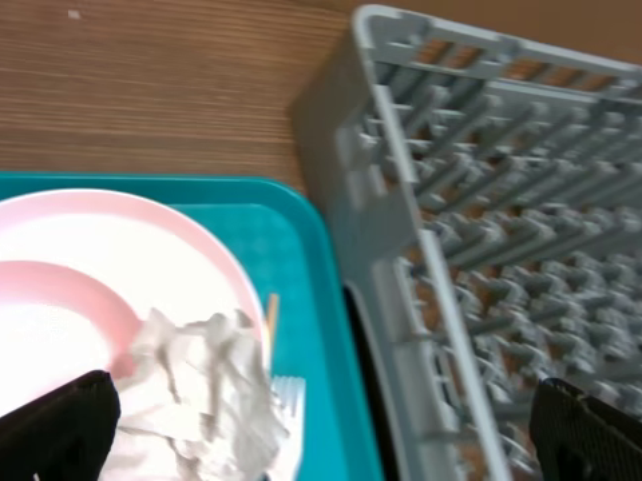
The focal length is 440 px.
- the crumpled white napkin seen at (205, 388) to the teal tray seen at (313, 267) straight line: 141 mm
- closer: the crumpled white napkin seen at (205, 388) or the teal tray seen at (313, 267): the crumpled white napkin
- the pale pink plate seen at (31, 294) depth: 226 mm
- estimated depth of the surface at (254, 302): 258 mm
